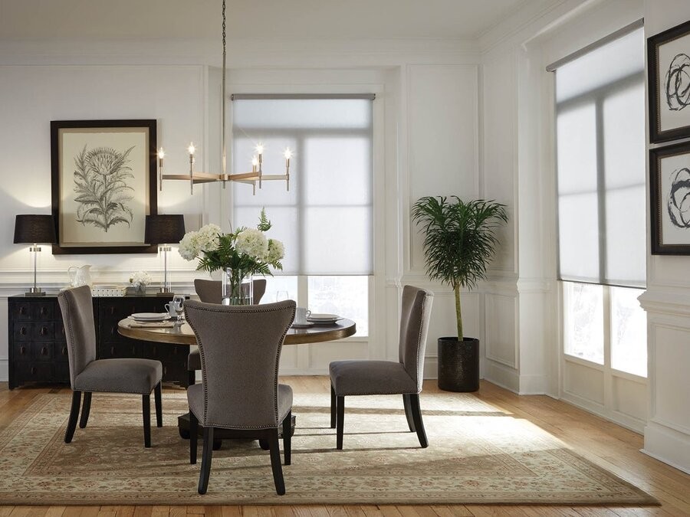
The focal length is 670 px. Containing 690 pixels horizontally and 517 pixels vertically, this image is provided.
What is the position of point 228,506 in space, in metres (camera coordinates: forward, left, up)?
(3.05, 0.53, -1.13)

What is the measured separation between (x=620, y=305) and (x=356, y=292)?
2601 millimetres

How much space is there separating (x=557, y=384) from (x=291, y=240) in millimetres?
2662

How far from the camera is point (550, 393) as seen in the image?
5406mm

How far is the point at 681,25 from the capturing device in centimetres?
342

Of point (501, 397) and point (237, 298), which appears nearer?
point (237, 298)

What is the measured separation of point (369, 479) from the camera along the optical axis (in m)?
3.38

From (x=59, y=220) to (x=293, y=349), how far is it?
2.44 meters

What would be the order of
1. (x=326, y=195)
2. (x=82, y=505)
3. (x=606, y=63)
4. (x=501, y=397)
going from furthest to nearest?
1. (x=326, y=195)
2. (x=501, y=397)
3. (x=606, y=63)
4. (x=82, y=505)

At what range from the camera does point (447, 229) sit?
5727mm

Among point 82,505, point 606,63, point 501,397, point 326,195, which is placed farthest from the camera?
point 326,195

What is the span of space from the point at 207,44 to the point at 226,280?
312 centimetres

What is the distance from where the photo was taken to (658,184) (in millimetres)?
3641

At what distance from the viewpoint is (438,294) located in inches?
243

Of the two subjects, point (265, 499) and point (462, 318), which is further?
point (462, 318)

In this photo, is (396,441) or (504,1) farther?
(504,1)

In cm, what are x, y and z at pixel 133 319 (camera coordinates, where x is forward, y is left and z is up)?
(417, 131, -38)

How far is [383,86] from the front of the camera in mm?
6406

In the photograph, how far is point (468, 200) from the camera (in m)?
6.19

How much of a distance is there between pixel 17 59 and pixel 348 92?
301cm

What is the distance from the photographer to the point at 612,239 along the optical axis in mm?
4469

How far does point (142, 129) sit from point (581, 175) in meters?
3.81

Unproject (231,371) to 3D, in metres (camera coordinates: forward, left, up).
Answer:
(3.13, 0.53, -0.52)
